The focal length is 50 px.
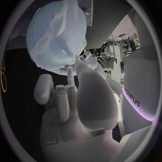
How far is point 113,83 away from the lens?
37.6 centimetres

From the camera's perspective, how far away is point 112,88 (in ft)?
1.215

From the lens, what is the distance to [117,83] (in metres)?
0.359

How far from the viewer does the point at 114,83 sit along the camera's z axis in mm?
372
